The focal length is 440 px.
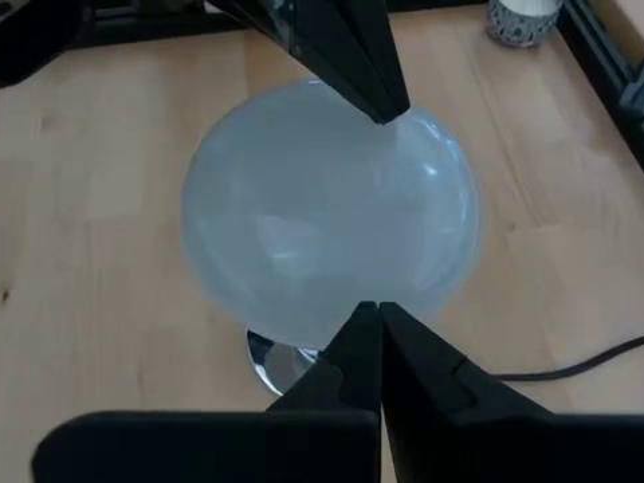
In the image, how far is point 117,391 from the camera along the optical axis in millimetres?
268

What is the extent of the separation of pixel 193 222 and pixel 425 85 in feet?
1.001

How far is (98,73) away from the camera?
0.400 meters

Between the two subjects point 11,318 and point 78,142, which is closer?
point 11,318

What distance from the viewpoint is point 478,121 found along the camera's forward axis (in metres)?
0.366

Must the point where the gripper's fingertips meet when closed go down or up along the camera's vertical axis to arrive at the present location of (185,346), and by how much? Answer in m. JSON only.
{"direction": "down", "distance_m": 0.048}

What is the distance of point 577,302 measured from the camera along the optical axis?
0.942ft

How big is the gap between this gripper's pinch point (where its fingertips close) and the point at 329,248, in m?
0.034

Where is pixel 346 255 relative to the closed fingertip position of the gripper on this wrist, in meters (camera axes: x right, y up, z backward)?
(-0.006, 0.015, -0.027)

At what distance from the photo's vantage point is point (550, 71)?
39.2 centimetres

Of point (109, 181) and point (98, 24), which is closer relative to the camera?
point (109, 181)

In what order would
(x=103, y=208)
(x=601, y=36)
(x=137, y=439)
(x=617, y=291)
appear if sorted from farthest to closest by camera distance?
(x=601, y=36)
(x=103, y=208)
(x=617, y=291)
(x=137, y=439)

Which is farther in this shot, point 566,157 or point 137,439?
point 566,157

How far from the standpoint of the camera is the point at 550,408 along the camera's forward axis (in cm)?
25.5

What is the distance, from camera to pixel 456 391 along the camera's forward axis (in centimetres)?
6.3

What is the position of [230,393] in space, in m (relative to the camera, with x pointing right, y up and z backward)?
(-0.055, -0.092, -0.266)

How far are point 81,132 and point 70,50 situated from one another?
0.105 m

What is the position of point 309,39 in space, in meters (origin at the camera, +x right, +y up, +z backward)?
(-0.003, 0.056, -0.121)

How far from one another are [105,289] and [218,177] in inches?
7.81

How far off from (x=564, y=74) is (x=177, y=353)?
0.399 meters

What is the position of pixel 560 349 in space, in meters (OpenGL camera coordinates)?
(0.151, -0.069, -0.272)

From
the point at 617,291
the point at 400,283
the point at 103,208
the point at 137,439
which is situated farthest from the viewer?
the point at 103,208

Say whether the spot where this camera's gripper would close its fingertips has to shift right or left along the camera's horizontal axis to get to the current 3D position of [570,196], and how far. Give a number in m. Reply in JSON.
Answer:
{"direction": "right", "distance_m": 0.177}

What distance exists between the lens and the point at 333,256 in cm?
13.6

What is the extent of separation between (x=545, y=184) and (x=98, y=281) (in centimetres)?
33.5

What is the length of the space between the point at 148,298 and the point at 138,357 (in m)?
0.040

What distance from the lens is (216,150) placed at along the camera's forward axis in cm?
14.9
